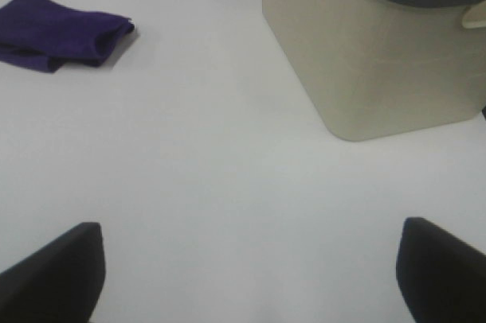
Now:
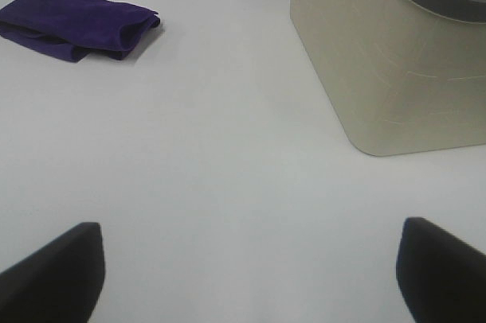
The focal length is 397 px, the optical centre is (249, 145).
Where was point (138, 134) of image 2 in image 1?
[121, 140]
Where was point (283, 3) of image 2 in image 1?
[255, 0]
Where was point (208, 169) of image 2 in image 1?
[193, 168]
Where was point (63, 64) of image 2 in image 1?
[40, 75]
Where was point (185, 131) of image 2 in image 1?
[167, 133]
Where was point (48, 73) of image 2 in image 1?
[26, 86]
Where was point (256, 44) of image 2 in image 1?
[232, 43]
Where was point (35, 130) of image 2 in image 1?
[18, 144]
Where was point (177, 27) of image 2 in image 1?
[152, 31]
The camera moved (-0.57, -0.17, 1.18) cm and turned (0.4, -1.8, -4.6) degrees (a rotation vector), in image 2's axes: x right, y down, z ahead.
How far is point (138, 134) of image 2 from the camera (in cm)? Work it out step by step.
Match in image 1: (121, 140)
Lens distortion: small
Without the rotation = (121, 140) rotated by (-0.4, 1.8, 4.6) degrees = (135, 133)
Disparity in x = 135 − 138 = -3 px, too small to triangulate
Estimated depth ≈ 44.8 cm
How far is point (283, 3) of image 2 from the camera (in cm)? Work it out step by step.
Match in image 1: (255, 0)
Lens distortion: small
Without the rotation = (255, 0) rotated by (-0.4, 1.8, 4.6) degrees = (279, 4)
Disparity in x = 279 − 283 = -4 px, too small to triangulate
Estimated depth ≈ 62.9 cm
